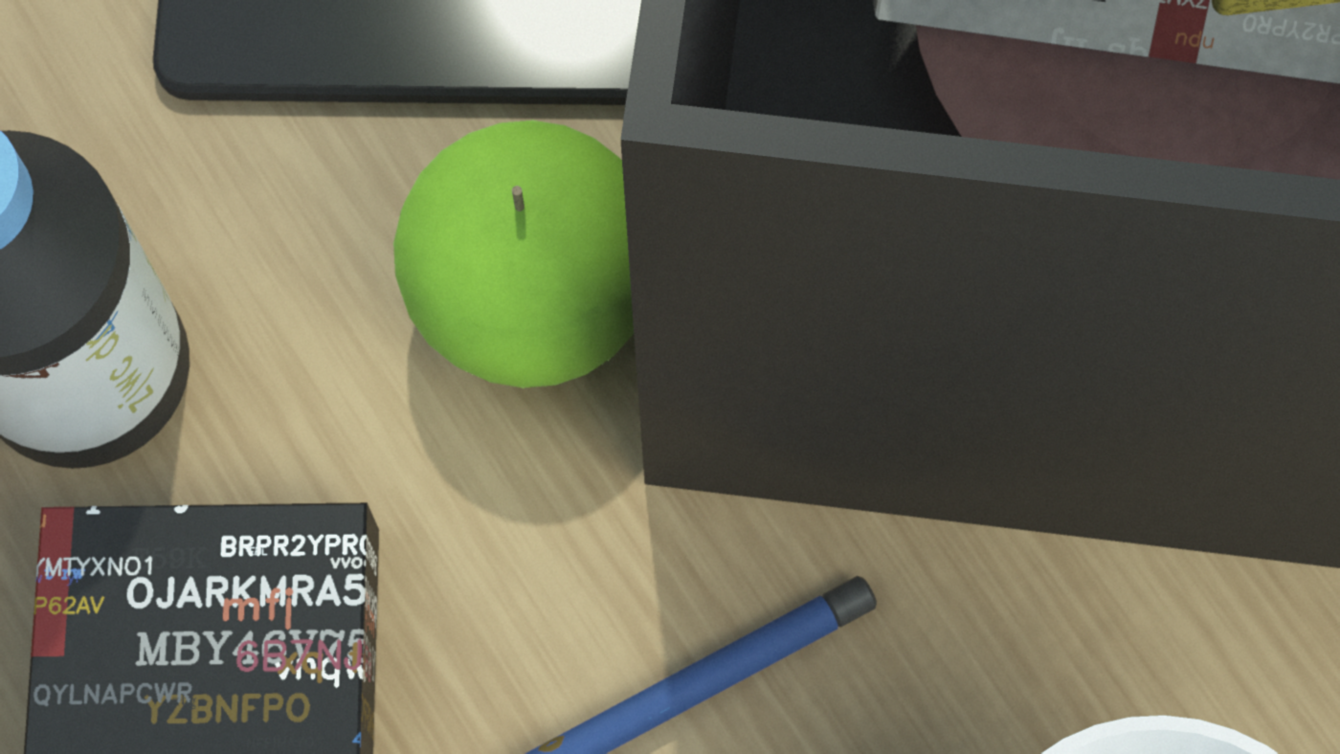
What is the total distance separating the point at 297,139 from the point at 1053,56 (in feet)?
0.691

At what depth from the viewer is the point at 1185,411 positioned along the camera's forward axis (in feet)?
1.841

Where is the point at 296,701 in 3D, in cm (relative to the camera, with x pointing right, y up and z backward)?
(-9.2, -8.0, -62.5)

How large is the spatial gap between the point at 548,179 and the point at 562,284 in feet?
0.088

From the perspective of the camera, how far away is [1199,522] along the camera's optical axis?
63.8cm

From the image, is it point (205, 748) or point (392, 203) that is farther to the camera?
point (392, 203)

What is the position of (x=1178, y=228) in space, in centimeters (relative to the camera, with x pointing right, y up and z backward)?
(9.4, 2.7, -46.7)

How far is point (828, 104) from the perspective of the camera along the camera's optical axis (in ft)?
2.301

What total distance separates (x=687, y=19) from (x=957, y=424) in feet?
0.479

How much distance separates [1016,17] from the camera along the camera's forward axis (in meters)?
0.645

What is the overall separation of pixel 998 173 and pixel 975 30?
0.641 ft

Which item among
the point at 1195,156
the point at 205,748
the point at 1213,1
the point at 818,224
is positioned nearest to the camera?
the point at 818,224

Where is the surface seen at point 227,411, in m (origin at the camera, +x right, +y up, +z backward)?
(-0.118, -0.009, -0.679)

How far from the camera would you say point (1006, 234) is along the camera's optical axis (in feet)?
1.575

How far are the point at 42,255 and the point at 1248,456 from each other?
0.281m

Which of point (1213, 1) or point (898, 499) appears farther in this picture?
point (898, 499)

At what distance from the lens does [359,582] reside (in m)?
0.635

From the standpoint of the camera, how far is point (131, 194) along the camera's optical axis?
70.0 centimetres

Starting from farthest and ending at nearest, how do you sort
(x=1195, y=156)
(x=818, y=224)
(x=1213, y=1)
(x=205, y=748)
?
1. (x=1195, y=156)
2. (x=205, y=748)
3. (x=1213, y=1)
4. (x=818, y=224)

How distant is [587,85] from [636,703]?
0.173 metres

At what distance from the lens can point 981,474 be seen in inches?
24.53

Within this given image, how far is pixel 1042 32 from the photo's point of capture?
0.646m
